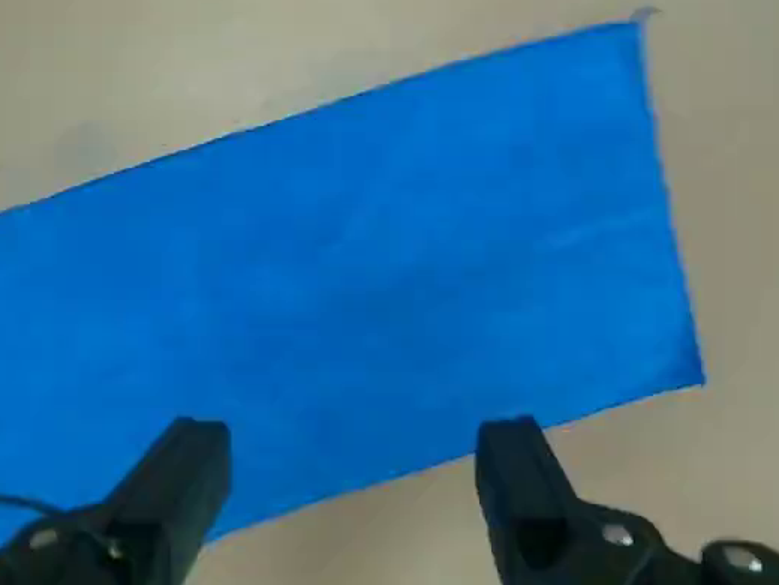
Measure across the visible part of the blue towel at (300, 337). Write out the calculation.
True size: about 33.7 cm
Edges: (236, 134), (348, 489)
Apparent size = sqrt((348 - 236)^2 + (489 - 134)^2) = 372 px
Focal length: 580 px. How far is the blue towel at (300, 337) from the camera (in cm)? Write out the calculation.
Distance = focal length * true size / apparent size = 580 * 33.7 / 372 = 52.5 cm
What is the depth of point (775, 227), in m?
0.528
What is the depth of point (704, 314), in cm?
54.1
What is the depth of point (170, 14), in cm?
45.6
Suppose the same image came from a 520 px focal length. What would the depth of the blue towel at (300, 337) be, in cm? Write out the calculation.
Distance = focal length * true size / apparent size = 520 * 33.7 / 372 = 47.1 cm
